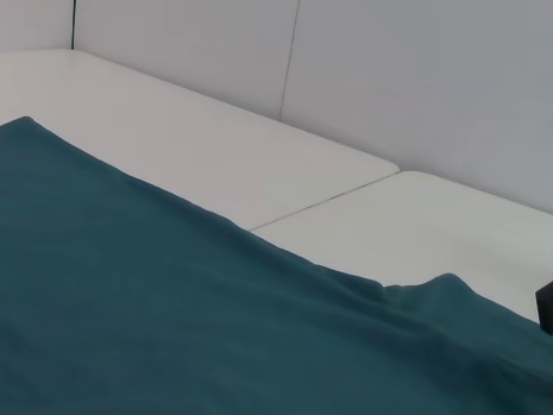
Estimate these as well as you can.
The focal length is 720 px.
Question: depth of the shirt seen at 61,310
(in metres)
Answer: 0.438 metres.

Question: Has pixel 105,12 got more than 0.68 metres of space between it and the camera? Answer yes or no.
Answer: Yes.

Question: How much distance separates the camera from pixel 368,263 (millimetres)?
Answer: 587 millimetres.

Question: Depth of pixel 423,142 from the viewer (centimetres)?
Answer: 85.8 centimetres.

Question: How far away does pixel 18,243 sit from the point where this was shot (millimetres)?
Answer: 507 millimetres.

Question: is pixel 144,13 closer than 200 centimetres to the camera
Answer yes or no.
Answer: Yes.

